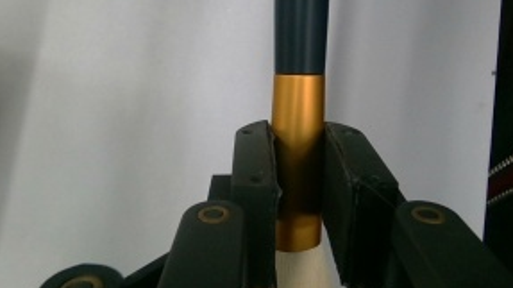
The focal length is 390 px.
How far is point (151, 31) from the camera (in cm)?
20.9
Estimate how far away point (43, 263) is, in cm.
20.0
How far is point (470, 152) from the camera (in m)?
0.209
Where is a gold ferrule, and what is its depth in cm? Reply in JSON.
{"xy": [297, 88], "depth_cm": 8.2}
